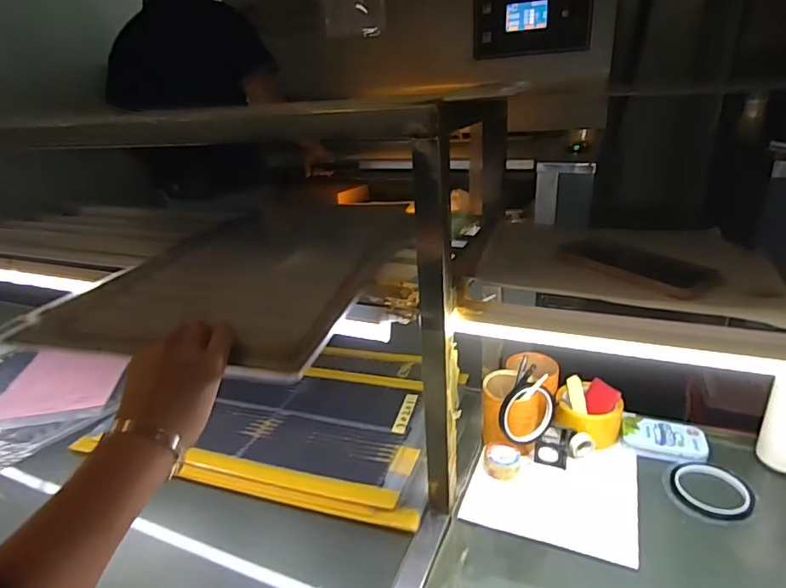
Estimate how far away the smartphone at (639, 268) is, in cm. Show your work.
Edge pixels: (561, 246), (711, 287)
Actual size parallel to the image plane ≈ 17.1 cm
Size in pixels = √((711 - 561)² + (287 - 246)²) = 156 px
Focal length ≈ 490 px
Distance = focal length × actual size / size in pixels = 490 × 17.1 / 156 = 53.7 cm
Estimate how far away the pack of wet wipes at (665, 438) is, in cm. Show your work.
Edge pixels: (622, 432), (709, 448)
Actual size parallel to the image plane ≈ 13.2 cm
Size in pixels = √((709 - 622)² + (448 - 432)²) = 88 px
Distance = focal length × actual size / size in pixels = 490 × 13.2 / 88 = 73.5 cm
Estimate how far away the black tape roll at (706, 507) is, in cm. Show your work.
Edge pixels: (670, 473), (753, 509)
Actual size parallel to the image plane ≈ 11.9 cm
Size in pixels = √((753 - 670)² + (509 - 473)²) = 90 px
Distance = focal length × actual size / size in pixels = 490 × 11.9 / 90 = 64.8 cm
